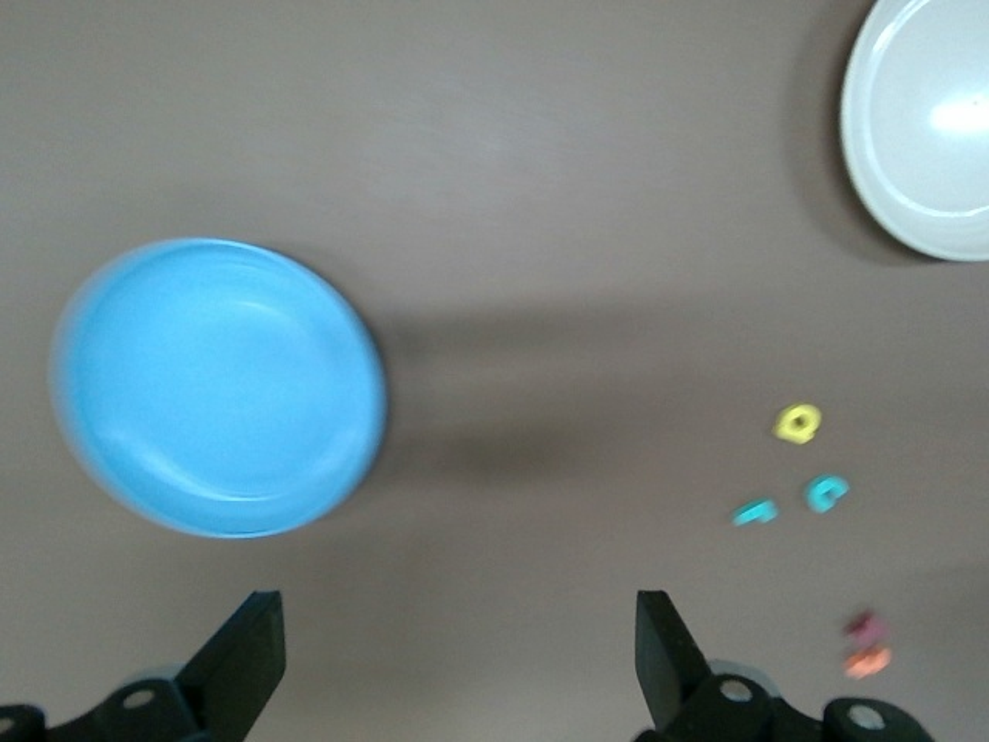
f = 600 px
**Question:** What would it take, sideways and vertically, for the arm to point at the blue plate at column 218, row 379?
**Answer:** 176 millimeters to the left and 41 millimeters up in the gripper's frame.

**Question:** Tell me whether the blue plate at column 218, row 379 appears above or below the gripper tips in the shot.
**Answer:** The blue plate at column 218, row 379 appears above the gripper tips in the shot.

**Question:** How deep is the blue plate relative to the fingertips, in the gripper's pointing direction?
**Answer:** 235 millimeters ahead.

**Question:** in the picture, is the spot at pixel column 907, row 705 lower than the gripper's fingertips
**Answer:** Yes.

